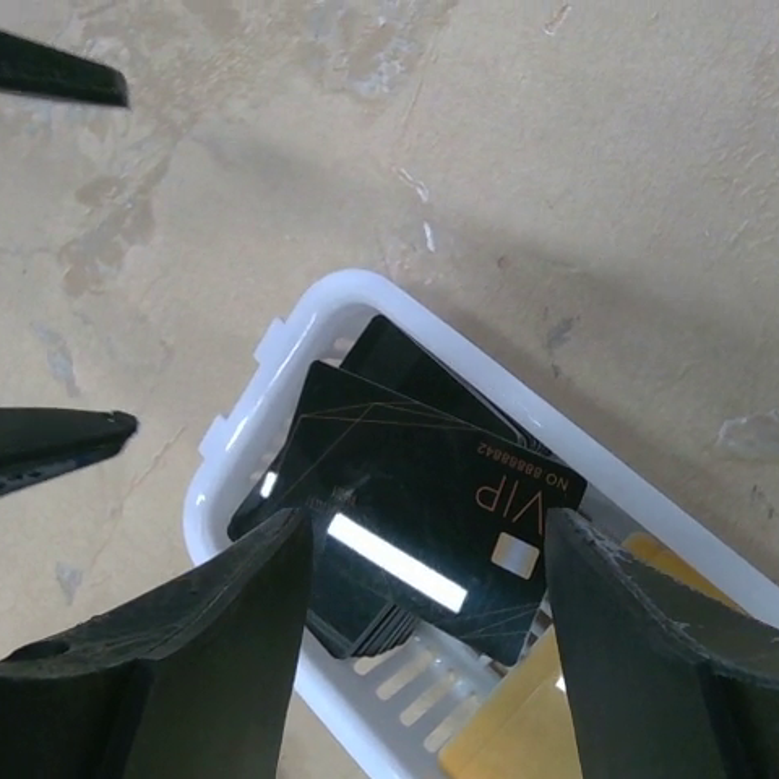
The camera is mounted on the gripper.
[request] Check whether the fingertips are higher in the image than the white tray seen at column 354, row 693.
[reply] Yes.
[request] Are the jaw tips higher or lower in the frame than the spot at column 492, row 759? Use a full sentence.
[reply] In the frame, the jaw tips appear higher than the spot at column 492, row 759.
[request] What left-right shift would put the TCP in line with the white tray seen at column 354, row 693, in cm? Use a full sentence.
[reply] Lining my fingers up with the white tray seen at column 354, row 693 takes a sideways move of 2.1 centimeters left.
